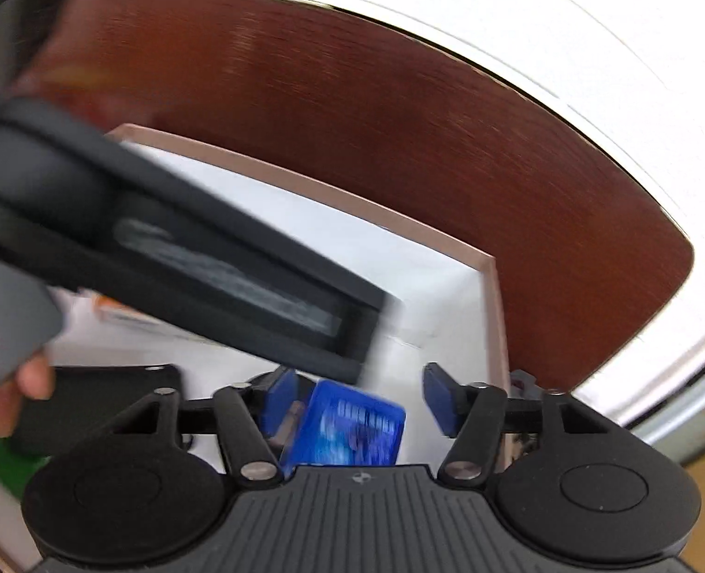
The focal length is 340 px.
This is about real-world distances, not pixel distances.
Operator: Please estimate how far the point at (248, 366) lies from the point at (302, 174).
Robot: around 15.0 cm
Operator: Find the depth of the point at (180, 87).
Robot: around 21.4 cm
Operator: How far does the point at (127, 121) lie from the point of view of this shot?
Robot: around 23.6 cm
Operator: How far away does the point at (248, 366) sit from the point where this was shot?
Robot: around 25.1 cm
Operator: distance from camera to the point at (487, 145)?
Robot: around 21.1 cm
